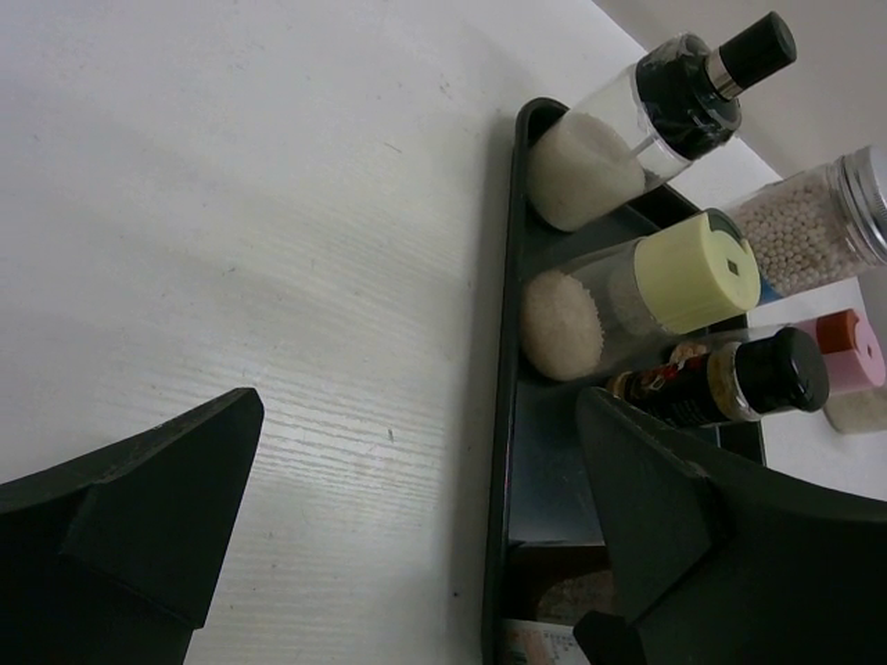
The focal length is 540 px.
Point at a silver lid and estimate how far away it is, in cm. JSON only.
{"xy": [864, 165], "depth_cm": 24.5}
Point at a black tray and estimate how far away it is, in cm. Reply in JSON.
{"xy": [541, 492], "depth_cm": 27.3}
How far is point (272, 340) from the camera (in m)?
0.214
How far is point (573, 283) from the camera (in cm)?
27.0
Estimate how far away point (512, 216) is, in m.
0.291
